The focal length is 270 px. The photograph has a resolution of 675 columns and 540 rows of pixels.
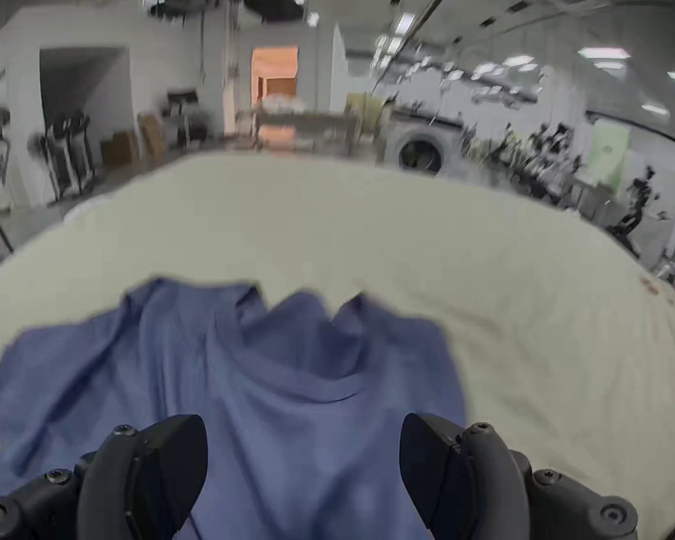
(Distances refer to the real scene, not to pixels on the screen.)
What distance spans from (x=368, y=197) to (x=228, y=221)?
32.8 centimetres

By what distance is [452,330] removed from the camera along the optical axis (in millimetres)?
282

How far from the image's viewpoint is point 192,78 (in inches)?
187.48

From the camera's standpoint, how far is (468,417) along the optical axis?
19.1cm

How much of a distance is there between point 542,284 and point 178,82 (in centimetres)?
690.5

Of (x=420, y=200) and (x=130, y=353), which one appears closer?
(x=130, y=353)

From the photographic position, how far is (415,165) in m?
2.114

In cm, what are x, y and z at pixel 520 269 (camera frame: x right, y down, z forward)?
(33.7, -0.8, 43.5)

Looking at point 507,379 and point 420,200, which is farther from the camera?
point 420,200

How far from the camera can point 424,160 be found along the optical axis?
6.793ft

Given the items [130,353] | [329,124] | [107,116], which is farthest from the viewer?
[107,116]

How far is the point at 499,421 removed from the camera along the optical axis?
0.190 m

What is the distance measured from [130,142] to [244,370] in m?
5.540

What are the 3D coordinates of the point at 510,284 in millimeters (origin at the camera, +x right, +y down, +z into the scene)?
(277, 17, 383)

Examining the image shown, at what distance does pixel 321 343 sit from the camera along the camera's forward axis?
0.234 m

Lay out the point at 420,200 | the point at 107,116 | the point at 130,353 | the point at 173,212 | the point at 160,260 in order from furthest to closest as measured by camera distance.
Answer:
1. the point at 107,116
2. the point at 420,200
3. the point at 173,212
4. the point at 160,260
5. the point at 130,353

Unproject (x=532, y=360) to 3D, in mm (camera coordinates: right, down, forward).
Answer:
(228, 97, 253)

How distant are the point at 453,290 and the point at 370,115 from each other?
8.119 meters

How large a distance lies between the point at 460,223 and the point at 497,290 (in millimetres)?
245

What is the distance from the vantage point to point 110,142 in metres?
3.571

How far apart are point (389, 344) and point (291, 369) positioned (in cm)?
9.2

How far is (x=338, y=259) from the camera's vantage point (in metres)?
0.371

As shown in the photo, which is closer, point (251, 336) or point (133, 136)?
point (251, 336)
